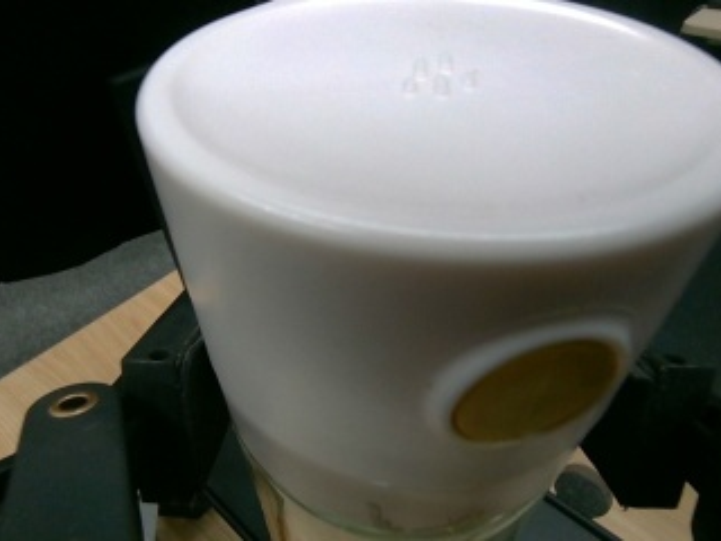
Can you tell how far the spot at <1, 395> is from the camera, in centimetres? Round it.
48 centimetres.
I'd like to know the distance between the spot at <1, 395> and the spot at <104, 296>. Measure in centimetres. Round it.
103 centimetres.
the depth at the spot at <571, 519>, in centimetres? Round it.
39 centimetres.
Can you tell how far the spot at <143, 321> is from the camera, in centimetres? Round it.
56 centimetres.
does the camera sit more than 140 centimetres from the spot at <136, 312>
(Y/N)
N.
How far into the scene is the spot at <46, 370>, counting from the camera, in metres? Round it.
0.50 metres.
